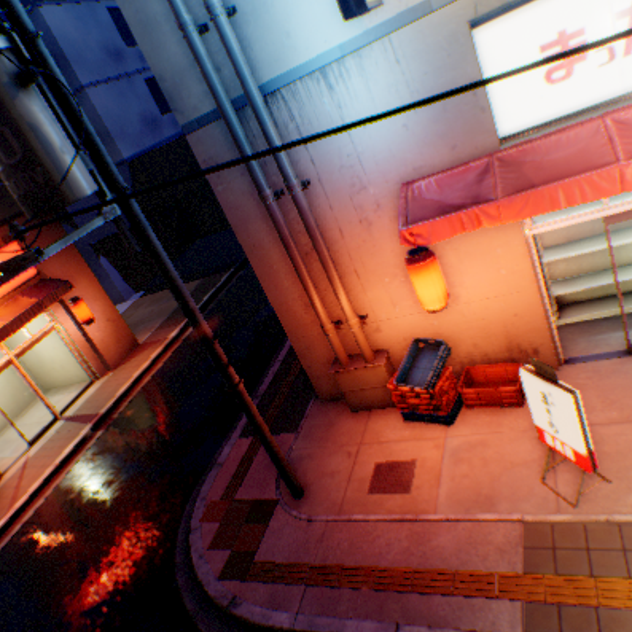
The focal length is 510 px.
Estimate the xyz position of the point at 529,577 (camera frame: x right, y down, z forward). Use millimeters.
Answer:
(2383, 2954, 5826)

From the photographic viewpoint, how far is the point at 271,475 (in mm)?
9101

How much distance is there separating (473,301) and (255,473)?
4912 millimetres

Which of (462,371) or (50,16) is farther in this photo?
(50,16)

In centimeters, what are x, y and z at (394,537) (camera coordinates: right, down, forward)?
(104, 304, 697)

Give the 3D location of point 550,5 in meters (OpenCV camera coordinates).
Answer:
(2.73, -3.65, 6.26)

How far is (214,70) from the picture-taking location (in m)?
7.24

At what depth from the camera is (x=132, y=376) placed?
16.0 metres

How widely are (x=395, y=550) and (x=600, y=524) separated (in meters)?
2.46

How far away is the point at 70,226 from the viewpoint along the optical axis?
77.7 feet

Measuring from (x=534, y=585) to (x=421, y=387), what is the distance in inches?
133

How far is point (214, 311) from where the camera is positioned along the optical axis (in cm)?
1885

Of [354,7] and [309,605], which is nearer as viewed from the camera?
[354,7]

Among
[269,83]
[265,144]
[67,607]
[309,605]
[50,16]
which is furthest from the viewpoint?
[50,16]

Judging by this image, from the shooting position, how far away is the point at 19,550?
1058cm

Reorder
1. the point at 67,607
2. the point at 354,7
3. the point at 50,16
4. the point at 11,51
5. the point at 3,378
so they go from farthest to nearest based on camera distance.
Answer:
the point at 50,16
the point at 3,378
the point at 67,607
the point at 354,7
the point at 11,51

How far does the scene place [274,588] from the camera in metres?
6.99

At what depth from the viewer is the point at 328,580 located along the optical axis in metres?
6.77

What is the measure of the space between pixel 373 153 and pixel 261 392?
632 centimetres

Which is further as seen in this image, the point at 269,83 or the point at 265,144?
the point at 265,144

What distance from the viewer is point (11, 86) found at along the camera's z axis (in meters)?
4.74

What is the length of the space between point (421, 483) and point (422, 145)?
4.87 meters

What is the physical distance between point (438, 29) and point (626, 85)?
2366mm
